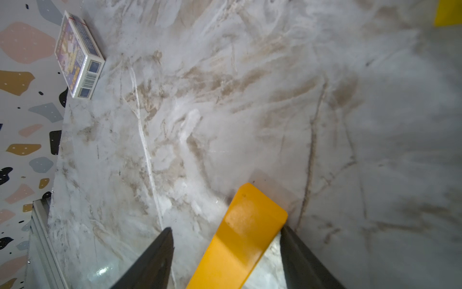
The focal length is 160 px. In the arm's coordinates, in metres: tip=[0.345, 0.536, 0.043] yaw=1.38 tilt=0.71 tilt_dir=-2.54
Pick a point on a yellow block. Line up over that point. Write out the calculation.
Yellow block: pixel (254, 220)
Going straight down, the gripper lands at: (229, 235)
Error right in the image ≈ 0.015 m
Error up in the image ≈ 0.012 m
Image right, in the arm's axes = (cos(yaw), sin(yaw)) = (cos(1.38), sin(1.38)) = (0.190, 0.982)
Image up, in the arm's axes = (-sin(yaw), cos(yaw)) = (-0.982, 0.190)
Move = error right · image right + error up · image up = 0.015 · (0.190, 0.982) + 0.012 · (-0.982, 0.190) = (-0.009, 0.017) m
Goal = tip + move = (0.345, 0.536) + (-0.009, 0.017) = (0.336, 0.553) m
Distance to move = √((-0.009)² + 0.017²) = 0.019 m
Already lined up (within 0.02 m)? 0.019 < 0.02, so yes
